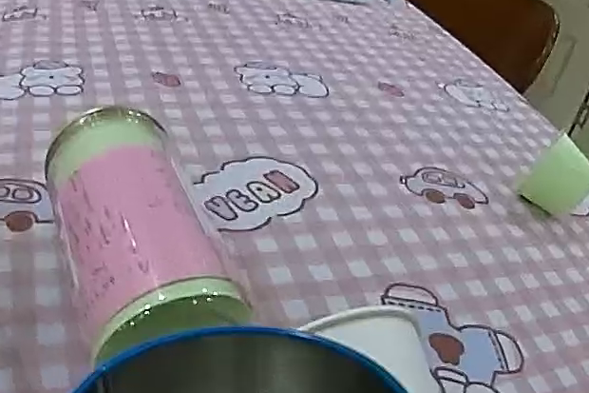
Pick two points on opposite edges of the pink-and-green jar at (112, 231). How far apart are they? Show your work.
Physical span ~ 5.7 cm
Edge pixels: (61, 245), (195, 210)
Apparent span = sqrt((195 - 61)**2 + (245 - 210)**2) = 138 px
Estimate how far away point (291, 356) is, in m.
0.13
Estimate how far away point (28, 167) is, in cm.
34.3
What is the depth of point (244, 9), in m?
0.61
